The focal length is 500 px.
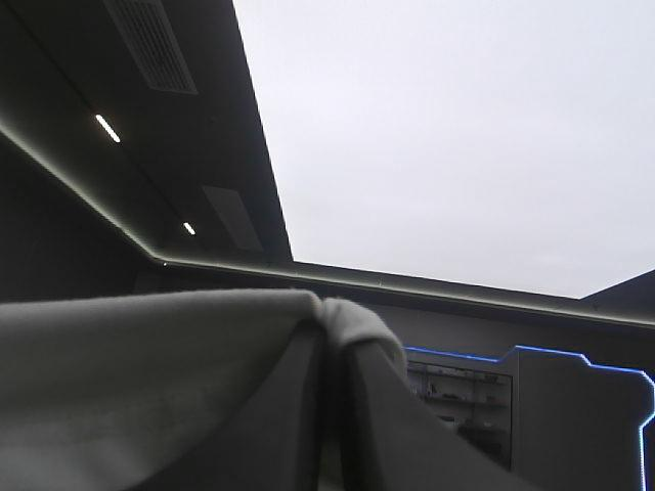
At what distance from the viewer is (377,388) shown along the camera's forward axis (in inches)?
3.41

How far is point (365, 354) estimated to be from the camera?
98 mm

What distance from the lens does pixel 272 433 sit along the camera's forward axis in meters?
0.073

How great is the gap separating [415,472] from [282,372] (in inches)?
1.35

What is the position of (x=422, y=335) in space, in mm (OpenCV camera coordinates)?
(808, 954, 4258)

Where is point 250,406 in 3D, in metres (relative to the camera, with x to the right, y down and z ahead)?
(-0.012, 0.029, 0.081)

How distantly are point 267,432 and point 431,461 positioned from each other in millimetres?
23

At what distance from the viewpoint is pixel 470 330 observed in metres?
4.263

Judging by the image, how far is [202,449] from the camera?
0.222 feet

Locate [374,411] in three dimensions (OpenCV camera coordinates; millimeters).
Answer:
(7, 30, 79)

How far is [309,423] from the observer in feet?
0.248

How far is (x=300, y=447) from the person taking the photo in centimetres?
6.9

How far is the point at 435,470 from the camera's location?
0.208ft

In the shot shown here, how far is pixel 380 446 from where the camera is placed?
7.0cm
